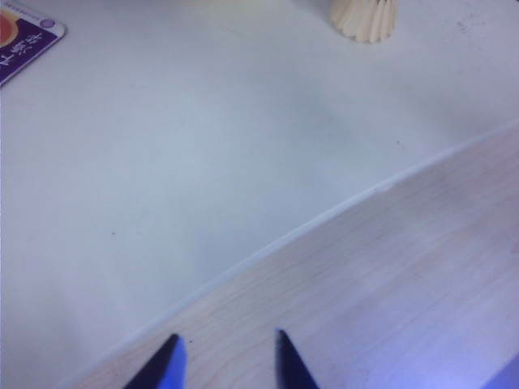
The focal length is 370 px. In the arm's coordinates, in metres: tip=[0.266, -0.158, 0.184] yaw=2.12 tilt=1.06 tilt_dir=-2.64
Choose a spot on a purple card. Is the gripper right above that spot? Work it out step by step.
Purple card: pixel (27, 32)
Spot straight below the gripper: (222, 383)
Offset right in the image ≈ -0.168 m
Offset up in the image ≈ 0.229 m
Image right, in the arm's axes = (cos(yaw), sin(yaw)) = (cos(2.12), sin(2.12)) = (-0.522, 0.853)
Image up, in the arm's axes = (-sin(yaw), cos(yaw)) = (-0.853, -0.522)
Move = offset right · image right + offset up · image up = -0.168 · (-0.522, 0.853) + 0.229 · (-0.853, -0.522) = (-0.108, -0.263) m
Target = tip + move = (0.266, -0.158) + (-0.108, -0.263) = (0.158, -0.421) m
Distance to move = √((-0.108)² + (-0.263)²) = 0.284 m
Lined up (within 0.02 m)? 0.284 ≥ 0.02, so no
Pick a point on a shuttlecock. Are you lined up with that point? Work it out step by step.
Shuttlecock: pixel (366, 20)
Spot straight below the gripper: (222, 383)
Offset right in the image ≈ 0.101 m
Offset up in the image ≈ 0.283 m
Image right, in the arm's axes = (cos(yaw), sin(yaw)) = (cos(2.12), sin(2.12)) = (-0.522, 0.853)
Image up, in the arm's axes = (-sin(yaw), cos(yaw)) = (-0.853, -0.522)
Move = offset right · image right + offset up · image up = 0.101 · (-0.522, 0.853) + 0.283 · (-0.853, -0.522) = (-0.294, -0.062) m
Target = tip + move = (0.266, -0.158) + (-0.294, -0.062) = (-0.028, -0.220) m
Distance to move = √((-0.294)² + (-0.062)²) = 0.300 m
Lined up (within 0.02 m)? 0.300 ≥ 0.02, so no
